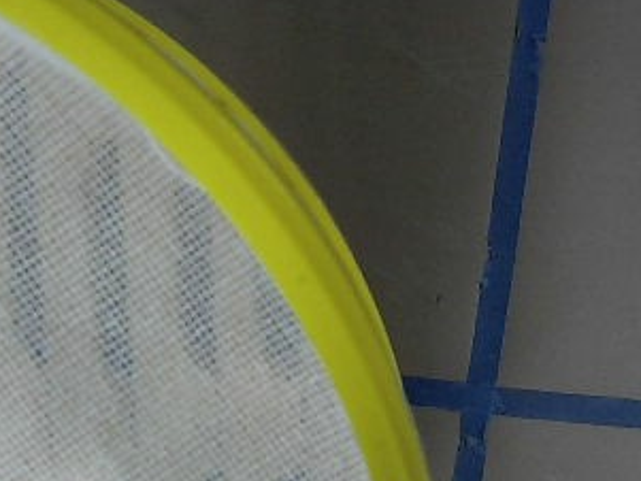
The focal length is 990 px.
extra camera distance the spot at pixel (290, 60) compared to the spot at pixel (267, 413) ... 0.150 m
